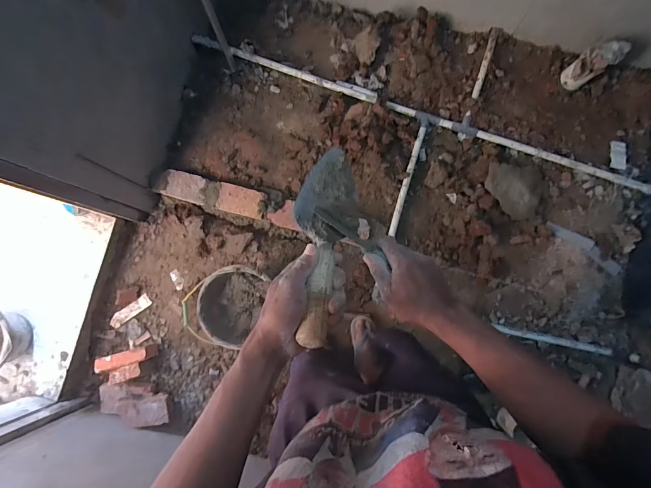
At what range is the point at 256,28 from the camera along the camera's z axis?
147.7cm

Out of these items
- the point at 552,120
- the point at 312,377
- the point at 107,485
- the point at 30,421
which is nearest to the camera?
the point at 312,377

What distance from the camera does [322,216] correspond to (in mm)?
496

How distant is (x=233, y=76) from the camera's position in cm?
150.1

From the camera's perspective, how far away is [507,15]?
1379mm

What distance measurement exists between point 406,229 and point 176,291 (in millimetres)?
942

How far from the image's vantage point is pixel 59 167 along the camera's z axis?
3.461 feet

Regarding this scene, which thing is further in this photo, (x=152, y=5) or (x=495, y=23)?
(x=495, y=23)

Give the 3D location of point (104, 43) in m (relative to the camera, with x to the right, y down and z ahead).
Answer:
(-0.640, -0.581, 1.044)

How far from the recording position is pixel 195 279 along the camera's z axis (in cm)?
143.4

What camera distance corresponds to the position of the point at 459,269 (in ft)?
4.53

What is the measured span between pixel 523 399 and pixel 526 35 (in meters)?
1.54

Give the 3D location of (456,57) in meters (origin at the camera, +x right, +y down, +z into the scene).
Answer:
(0.537, -0.764, 1.477)

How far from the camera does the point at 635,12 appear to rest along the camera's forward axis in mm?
1210

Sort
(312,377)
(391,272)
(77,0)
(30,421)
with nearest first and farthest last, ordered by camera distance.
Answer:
(391,272)
(312,377)
(77,0)
(30,421)

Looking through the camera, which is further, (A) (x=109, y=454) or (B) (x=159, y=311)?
(B) (x=159, y=311)

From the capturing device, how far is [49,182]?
3.434 ft

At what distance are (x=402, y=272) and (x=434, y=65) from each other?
1.28m

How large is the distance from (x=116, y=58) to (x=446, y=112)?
1176 mm

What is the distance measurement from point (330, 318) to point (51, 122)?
3.419 ft

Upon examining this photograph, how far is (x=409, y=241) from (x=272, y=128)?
728mm

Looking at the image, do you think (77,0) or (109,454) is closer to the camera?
(77,0)

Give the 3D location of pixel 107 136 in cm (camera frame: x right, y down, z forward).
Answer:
(-70.3, -34.8, 116.1)
